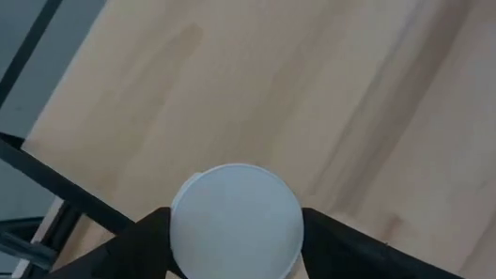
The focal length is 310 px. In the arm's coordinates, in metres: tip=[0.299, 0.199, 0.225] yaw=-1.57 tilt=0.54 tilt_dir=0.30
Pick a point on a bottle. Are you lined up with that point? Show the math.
Bottle: pixel (237, 231)
Where the gripper would land: (240, 224)
Error right in the picture ≈ 0.000 m
Error up in the picture ≈ -0.001 m
Picture right, in the arm's axes = (cos(yaw), sin(yaw)) = (cos(-1.57), sin(-1.57)) = (0.001, -1.000)
Picture up, in the arm's axes = (-sin(yaw), cos(yaw)) = (1.000, 0.001)
Move = error right × picture right + error up × picture up = 0.000 × (0.001, -1.000) + (-0.001) × (1.000, 0.001) = (-0.001, 0.000) m
Goal = tip + move = (0.299, 0.199) + (-0.001, 0.000) = (0.298, 0.199) m
Distance to move = √((-0.001)² + 0.000²) = 0.001 m
Lined up (within 0.02 m)? 0.001 < 0.02, so yes
